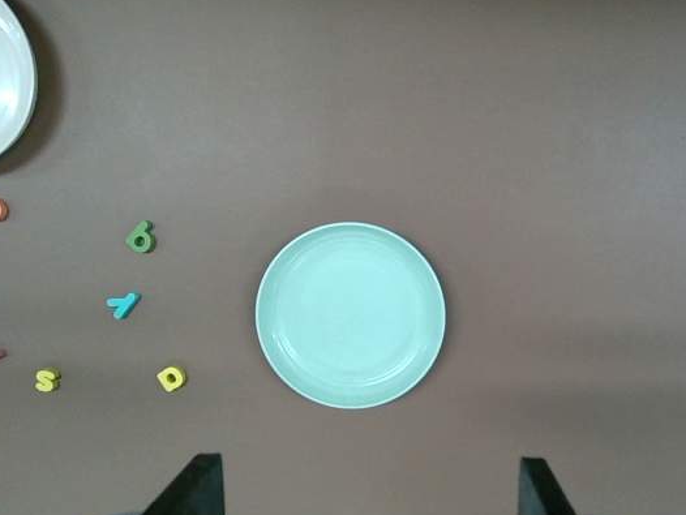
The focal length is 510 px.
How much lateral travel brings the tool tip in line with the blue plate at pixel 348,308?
To line the gripper up with the blue plate at pixel 348,308, it needs to move 5.0 cm to the left.
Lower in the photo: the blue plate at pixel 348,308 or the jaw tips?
The jaw tips are lower in the photo.
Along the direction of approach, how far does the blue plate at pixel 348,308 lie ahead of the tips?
Moving straight along its axis, the tool tip reaches the level of the blue plate at pixel 348,308 after 38.5 cm.
